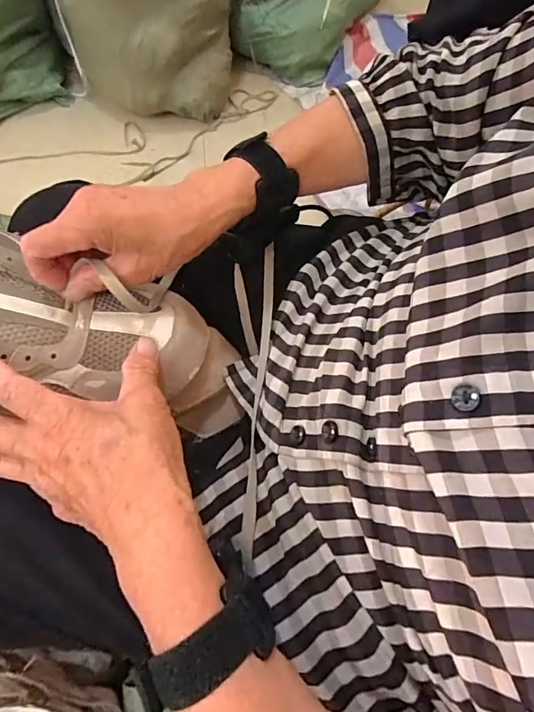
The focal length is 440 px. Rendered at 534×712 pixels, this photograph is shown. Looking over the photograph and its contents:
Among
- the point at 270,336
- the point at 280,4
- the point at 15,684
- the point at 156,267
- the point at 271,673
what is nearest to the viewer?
the point at 271,673

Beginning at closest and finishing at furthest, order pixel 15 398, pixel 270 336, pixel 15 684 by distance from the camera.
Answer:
pixel 15 398 < pixel 270 336 < pixel 15 684

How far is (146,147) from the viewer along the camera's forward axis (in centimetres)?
103.6

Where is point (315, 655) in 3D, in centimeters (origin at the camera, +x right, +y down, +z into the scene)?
(2.8, 16.2, 28.2)

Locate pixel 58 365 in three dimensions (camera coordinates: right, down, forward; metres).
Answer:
(-0.138, 0.002, 0.303)

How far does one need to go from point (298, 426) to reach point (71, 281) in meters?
0.182

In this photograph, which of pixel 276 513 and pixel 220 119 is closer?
pixel 276 513

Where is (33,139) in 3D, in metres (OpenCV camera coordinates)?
(-0.600, -0.563, 1.072)

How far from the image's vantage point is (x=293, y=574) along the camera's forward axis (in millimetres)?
287

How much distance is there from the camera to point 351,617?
270 millimetres

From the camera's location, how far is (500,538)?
0.576ft

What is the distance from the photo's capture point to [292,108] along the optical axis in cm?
104.3

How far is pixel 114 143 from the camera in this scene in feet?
3.429

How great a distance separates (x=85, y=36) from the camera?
3.085 feet

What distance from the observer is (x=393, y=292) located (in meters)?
0.271

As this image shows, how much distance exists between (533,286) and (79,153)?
1146 millimetres

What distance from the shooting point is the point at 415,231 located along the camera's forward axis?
331mm

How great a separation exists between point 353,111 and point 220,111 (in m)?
0.867

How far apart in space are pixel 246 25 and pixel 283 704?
1213 millimetres

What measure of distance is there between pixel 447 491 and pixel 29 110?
4.568ft

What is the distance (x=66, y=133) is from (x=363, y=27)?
829mm

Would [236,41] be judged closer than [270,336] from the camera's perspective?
No
